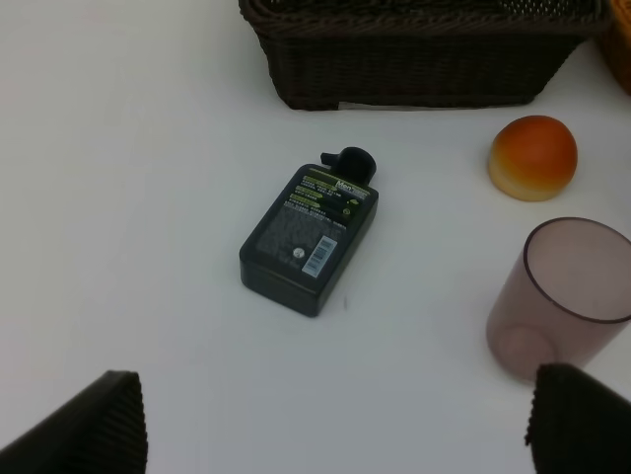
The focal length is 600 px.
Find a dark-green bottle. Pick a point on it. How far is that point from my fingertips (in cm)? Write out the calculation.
Where the fingertips would meet: pixel (337, 387), depth ~ 12.4 cm
Dark-green bottle: pixel (310, 235), depth ~ 40.6 cm
Forward = object depth - fingertip depth = 40.6 - 12.4 = 28.2 cm
Right of the fingertips ~ -1.1 cm
Down from the fingertips ~ -3.4 cm
Total distance = sqrt(forward**2 + right**2 + down**2) = sqrt(28.2**2 + (-1.1)**2 + (-3.4)**2) = 28.4 cm
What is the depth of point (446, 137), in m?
0.52
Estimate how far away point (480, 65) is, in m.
0.49
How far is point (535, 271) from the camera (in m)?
0.37
